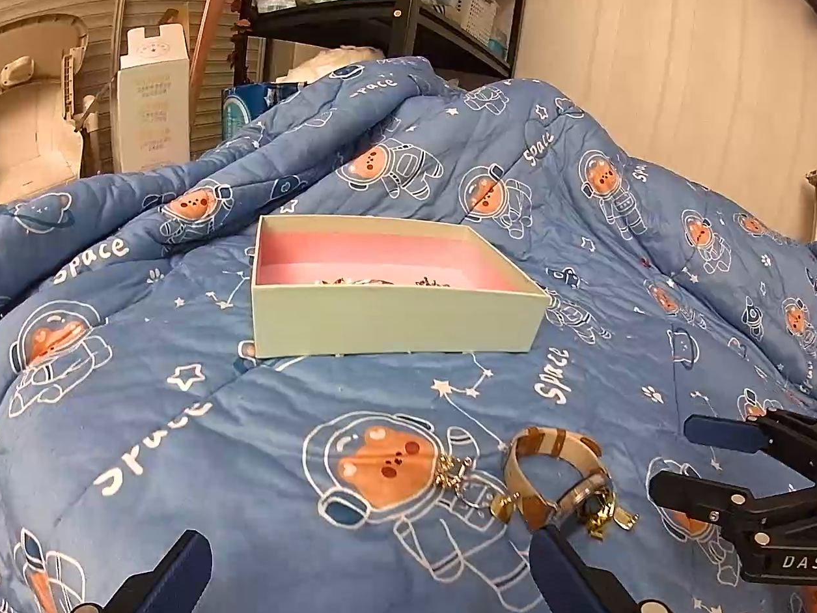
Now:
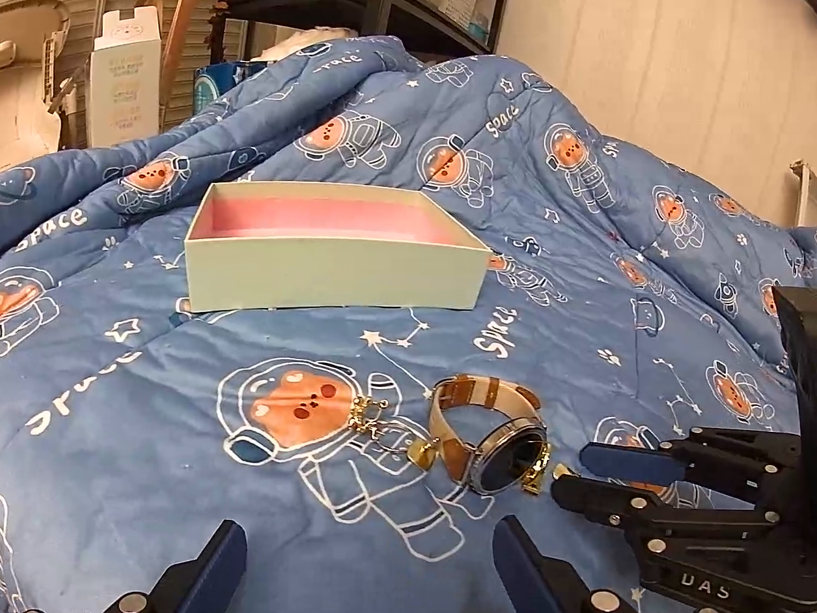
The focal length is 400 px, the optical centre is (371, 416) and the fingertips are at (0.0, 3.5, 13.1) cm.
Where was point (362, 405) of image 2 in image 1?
[447, 463]
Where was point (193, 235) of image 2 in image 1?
[259, 280]
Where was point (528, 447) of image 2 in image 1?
[597, 499]
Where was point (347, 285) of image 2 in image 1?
[414, 332]
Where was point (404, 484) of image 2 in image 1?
[491, 540]
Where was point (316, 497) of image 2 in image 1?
[413, 557]
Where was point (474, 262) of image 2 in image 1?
[534, 308]
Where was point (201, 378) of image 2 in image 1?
[281, 435]
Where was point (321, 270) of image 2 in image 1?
[389, 317]
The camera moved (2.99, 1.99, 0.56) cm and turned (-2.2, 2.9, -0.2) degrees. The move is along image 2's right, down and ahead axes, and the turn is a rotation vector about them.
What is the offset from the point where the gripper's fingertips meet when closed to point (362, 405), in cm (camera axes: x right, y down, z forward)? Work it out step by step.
In image 1: (447, 463)
Lens distortion: small
With the camera's turn undone = (447, 463) rotated by (2.2, -2.9, 0.2) degrees = (426, 447)
Shift in x = 426 - 362 = 64 px
Pixels from centre = 426 - 371 = 55 px
Depth = (focal length * move right - pixels from centre * move ahead) / shift = (400 * 2.99 - 55 * 0.56) / 64 = (1196 - 30.8) / 64 = 1165.2 / 64 = 18.2 cm
Right of the camera = (x - centre x) * depth / focal length = (362 - 371) * 18.2 / 400 = -0.4 cm
Down from the camera = (y - centre y) * depth / focal length = (405 - 416) * 18.2 / 400 = -0.5 cm
From the fingertips = (right, down, depth) - fingertips = (-0.4, -0.5, 18.2) - (0.0, 3.5, 13.1) = (-0.4, -4.0, 5.1) cm
Between the fingers? no
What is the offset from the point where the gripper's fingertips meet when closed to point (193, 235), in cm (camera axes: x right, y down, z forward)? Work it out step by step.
In image 1: (259, 280)
Lens distortion: too large to triangulate
Depth ~ 21.3 cm
Right of the camera ~ -11.1 cm
Down from the camera ~ -11.2 cm
From the fingertips = (right, down, depth) - fingertips = (-11.1, -11.2, 21.3) - (0.0, 3.5, 13.1) = (-11.1, -14.7, 8.2) cm
Between the fingers? no
